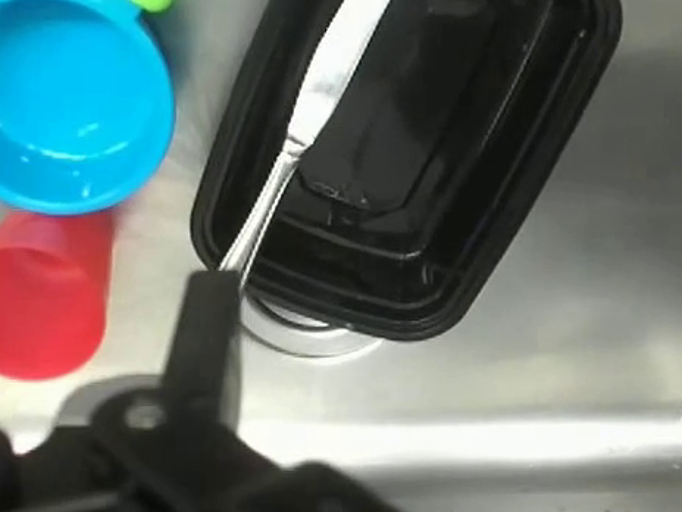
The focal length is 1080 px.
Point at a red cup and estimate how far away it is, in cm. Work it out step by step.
Location: (24, 303)
Edges: (19, 378), (33, 214)
Size in pixels = sqrt((33 - 19)**2 + (378 - 214)**2) = 165 px
Actual size ~ 8.2 cm
Depth = focal length * actual size / size in pixels = 1080 * 8.2 / 165 = 53.7 cm
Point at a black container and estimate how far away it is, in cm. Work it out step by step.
Location: (422, 174)
Edges: (251, 43), (543, 182)
Size in pixels = sqrt((543 - 251)**2 + (182 - 43)**2) = 323 px
Actual size ~ 16.0 cm
Depth = focal length * actual size / size in pixels = 1080 * 16.0 / 323 = 53.5 cm
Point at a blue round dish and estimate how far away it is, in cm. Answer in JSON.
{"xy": [50, 108], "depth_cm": 54.8}
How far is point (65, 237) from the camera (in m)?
0.55
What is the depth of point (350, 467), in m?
0.63
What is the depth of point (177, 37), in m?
0.54
